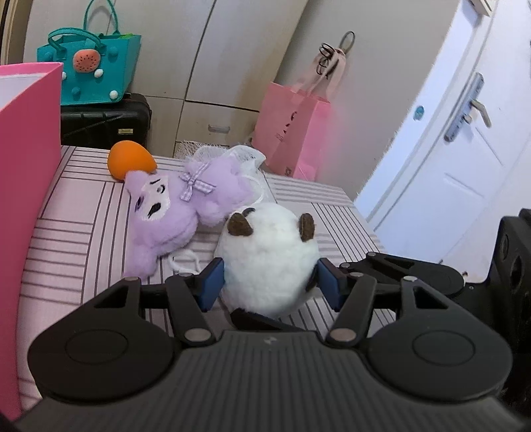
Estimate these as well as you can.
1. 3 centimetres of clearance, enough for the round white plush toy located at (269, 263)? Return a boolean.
false
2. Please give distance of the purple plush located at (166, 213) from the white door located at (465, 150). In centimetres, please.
80.8 centimetres
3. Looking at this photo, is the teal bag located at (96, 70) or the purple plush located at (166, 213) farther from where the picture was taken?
the teal bag
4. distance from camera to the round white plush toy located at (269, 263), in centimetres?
14.0 centimetres
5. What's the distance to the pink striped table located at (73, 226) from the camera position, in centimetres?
16.0 centimetres
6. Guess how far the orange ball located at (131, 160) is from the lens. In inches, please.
8.3 inches
